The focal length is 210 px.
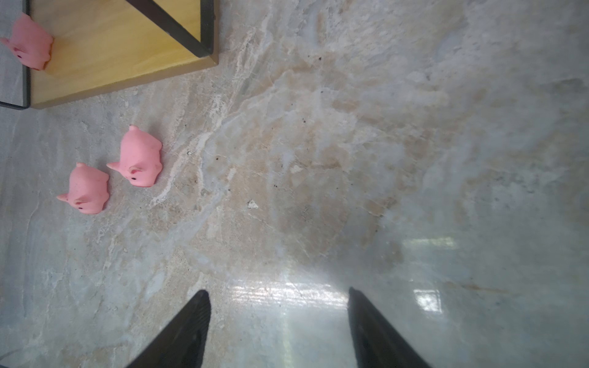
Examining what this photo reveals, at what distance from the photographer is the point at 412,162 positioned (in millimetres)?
122

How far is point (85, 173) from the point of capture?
20.2 centimetres

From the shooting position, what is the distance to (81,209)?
20.6cm

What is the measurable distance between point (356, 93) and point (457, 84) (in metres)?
0.053

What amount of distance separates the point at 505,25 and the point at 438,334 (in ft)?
0.522

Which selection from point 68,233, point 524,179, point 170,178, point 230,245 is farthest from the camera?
point 68,233

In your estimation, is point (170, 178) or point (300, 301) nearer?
point (300, 301)

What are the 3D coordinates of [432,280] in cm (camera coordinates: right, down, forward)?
(8.8, 5.2, 11.8)

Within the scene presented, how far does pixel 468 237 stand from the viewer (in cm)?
11.2

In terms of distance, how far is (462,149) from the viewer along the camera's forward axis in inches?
4.47

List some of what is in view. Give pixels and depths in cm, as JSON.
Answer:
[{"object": "smooth pink pig", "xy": [140, 157], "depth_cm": 17.3}, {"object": "veined marble bench", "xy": [398, 143], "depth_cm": 12.5}]

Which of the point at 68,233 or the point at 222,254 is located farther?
the point at 68,233

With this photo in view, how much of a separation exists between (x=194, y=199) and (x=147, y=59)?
0.416 feet

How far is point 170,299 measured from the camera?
18.8 centimetres

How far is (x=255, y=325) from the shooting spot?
158 millimetres

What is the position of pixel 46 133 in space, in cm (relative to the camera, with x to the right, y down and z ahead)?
(-30.4, -6.3, 26.9)

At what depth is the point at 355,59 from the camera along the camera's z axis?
13.4 centimetres

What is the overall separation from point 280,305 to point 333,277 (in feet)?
0.148
